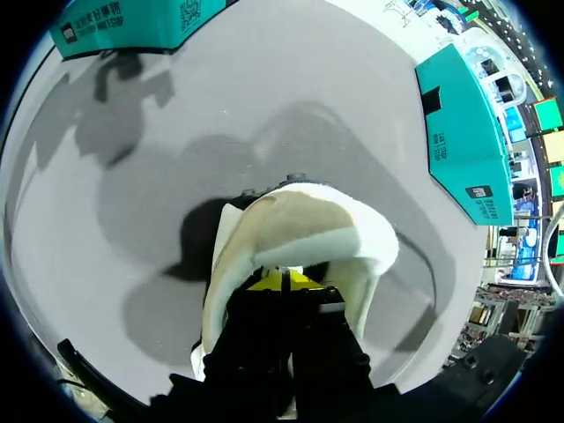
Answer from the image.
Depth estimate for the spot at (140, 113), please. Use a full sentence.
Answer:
From where the picture was taken, the spot at (140, 113) is about 5.0 in away.
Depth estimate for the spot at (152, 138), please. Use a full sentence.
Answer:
From where the picture was taken, the spot at (152, 138) is about 5.2 in away.
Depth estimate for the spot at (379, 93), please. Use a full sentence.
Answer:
From where the picture was taken, the spot at (379, 93) is about 8.5 in away.
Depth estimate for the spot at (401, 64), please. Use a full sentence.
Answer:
From where the picture was taken, the spot at (401, 64) is about 10.2 in away.
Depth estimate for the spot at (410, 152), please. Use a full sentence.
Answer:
From where the picture was taken, the spot at (410, 152) is about 8.8 in away.
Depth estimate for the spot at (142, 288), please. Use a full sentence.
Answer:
From where the picture was taken, the spot at (142, 288) is about 4.7 in away.
